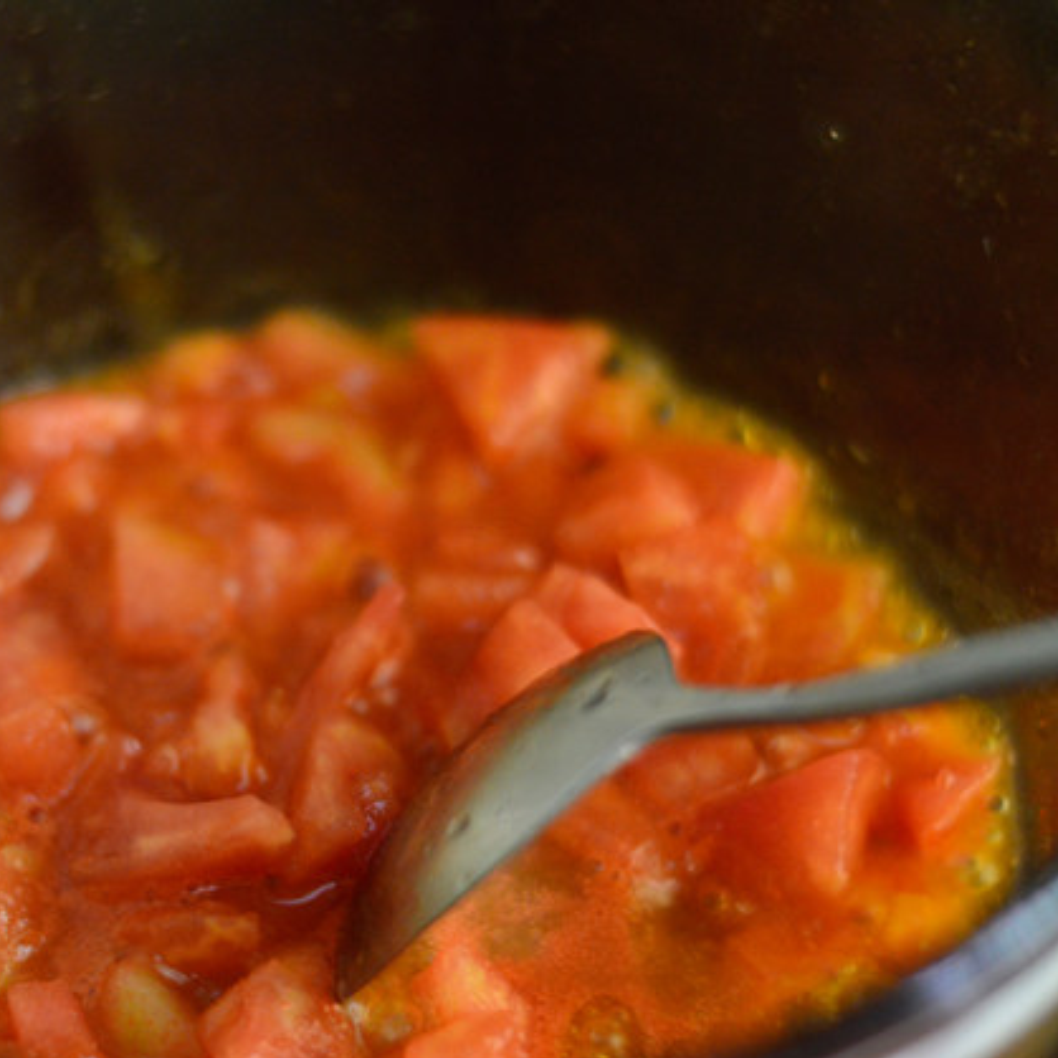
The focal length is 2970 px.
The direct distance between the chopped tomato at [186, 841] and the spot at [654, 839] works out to five centimetres.
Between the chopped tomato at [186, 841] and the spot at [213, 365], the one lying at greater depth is the spot at [213, 365].
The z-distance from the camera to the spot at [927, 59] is thirty-five centimetres.
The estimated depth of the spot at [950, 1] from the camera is thirty-four centimetres.
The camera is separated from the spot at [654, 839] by thirty-four centimetres.
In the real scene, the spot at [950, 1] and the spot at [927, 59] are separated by one centimetre, point to point.
